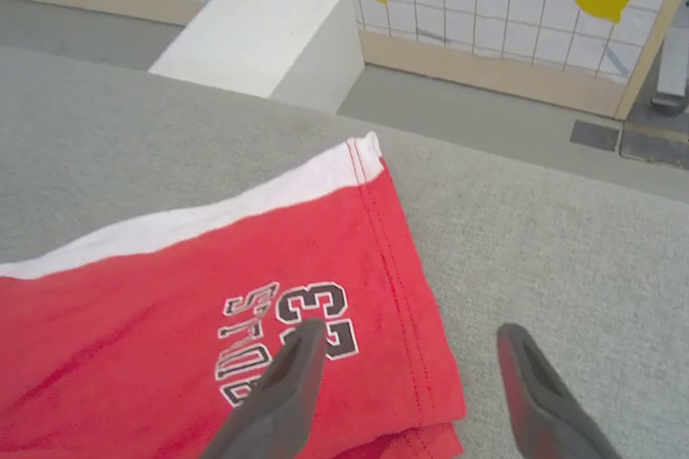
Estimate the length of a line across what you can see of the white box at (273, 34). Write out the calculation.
True size ≈ 28.3 cm
Endpoints: (195, 17), (362, 54)
Size in pixels = √((362 - 195)² + (54 - 17)²) = 171 px
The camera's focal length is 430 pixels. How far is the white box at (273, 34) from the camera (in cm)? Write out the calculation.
Depth = focal length × true size / size in pixels = 430 × 28.3 / 171 = 71.2 cm
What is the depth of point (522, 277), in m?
0.214
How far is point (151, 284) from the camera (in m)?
0.206
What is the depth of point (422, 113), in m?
0.761
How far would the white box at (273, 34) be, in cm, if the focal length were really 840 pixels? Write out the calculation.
Depth = focal length × true size / size in pixels = 840 × 28.3 / 171 = 139.0 cm
